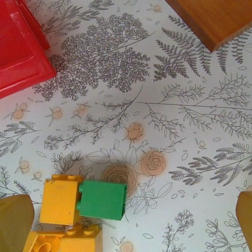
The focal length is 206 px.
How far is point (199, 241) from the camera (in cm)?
20.0
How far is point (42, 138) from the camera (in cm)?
23.3
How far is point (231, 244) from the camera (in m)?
0.198
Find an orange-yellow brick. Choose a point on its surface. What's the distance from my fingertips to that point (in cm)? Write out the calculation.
Where the fingertips would meet: at (135, 204), depth ≈ 9.3 cm
Orange-yellow brick: at (60, 202), depth ≈ 18.7 cm
Ahead = object depth − fingertip depth = 18.7 − 9.3 = 9.4 cm
Right of the fingertips ≈ -6.8 cm
Down from the fingertips ≈ 3.4 cm
Total distance = √(ahead² + right² + down²) = √(9.4² + (-6.8)² + 3.4²) = 12.1 cm
